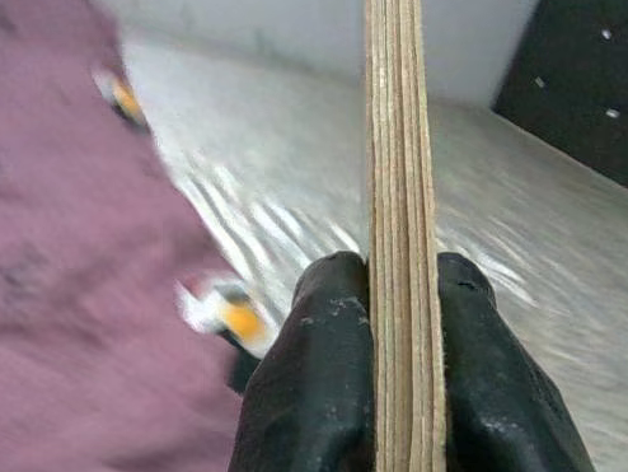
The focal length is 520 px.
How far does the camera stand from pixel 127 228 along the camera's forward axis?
46.1 centimetres

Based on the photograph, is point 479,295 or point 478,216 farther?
point 478,216

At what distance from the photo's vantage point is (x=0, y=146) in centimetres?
53.3

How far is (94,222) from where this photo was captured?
1.505 ft

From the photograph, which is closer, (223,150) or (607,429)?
(607,429)

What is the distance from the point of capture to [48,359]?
324mm

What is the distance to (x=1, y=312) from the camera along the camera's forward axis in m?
0.341

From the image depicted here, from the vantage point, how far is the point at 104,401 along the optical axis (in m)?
0.307

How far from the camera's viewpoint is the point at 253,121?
2.939ft

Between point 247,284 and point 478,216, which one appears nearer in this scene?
point 247,284

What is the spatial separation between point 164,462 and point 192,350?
9.4 centimetres

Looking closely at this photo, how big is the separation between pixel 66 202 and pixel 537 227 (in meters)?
0.709

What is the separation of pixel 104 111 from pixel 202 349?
1.448ft

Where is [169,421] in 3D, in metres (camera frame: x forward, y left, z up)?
(0.299, 0.082, -0.106)

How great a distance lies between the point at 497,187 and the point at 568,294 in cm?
36.4

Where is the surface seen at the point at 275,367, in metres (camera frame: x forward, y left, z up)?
(0.067, 0.005, -0.017)

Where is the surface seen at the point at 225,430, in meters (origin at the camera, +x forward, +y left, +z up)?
(0.305, 0.051, -0.114)

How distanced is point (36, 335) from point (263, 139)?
0.554 metres

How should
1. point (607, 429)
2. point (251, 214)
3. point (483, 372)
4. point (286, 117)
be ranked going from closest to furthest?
1. point (483, 372)
2. point (607, 429)
3. point (251, 214)
4. point (286, 117)

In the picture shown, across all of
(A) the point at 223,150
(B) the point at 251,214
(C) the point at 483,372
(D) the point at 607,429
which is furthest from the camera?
(A) the point at 223,150

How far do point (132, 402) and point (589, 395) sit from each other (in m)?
0.420

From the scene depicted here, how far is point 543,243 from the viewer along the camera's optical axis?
0.800 metres

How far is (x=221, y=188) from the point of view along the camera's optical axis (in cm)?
65.1
